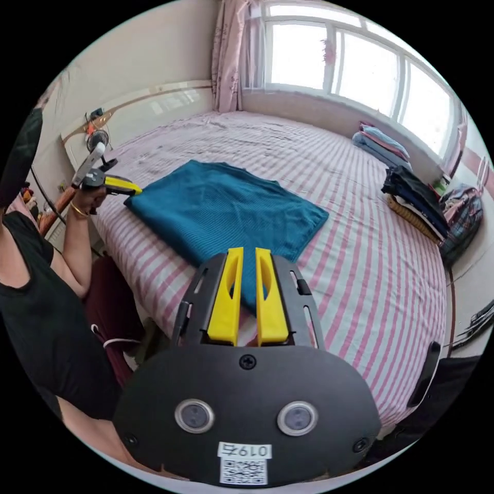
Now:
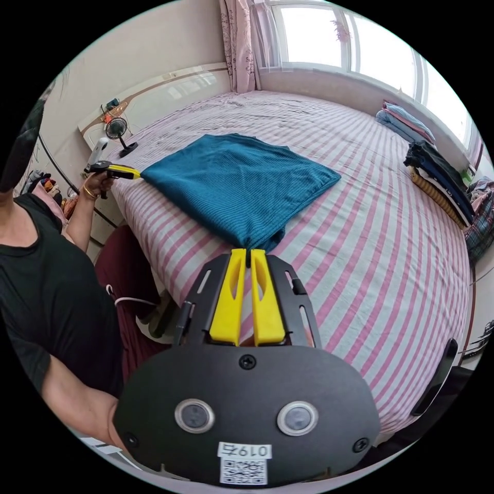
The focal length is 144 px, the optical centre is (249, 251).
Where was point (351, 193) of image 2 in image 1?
[339, 231]
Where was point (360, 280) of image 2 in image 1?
[352, 314]
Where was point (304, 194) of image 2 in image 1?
[300, 239]
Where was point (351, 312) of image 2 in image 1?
[347, 342]
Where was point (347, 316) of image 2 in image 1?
[344, 346]
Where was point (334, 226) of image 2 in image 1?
[328, 267]
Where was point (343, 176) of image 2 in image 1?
[330, 213]
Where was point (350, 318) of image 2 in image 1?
[347, 347]
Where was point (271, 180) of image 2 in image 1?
[267, 222]
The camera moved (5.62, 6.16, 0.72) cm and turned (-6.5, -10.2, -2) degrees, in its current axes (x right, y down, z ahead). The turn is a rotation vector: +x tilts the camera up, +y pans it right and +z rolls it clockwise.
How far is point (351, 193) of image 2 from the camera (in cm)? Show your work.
In image 1: (339, 231)
Lens distortion: too large to triangulate
Depth by eye ≈ 29.2 cm
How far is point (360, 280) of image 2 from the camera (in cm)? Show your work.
In image 1: (352, 314)
Lens distortion: too large to triangulate
Depth by eye ≈ 19.8 cm
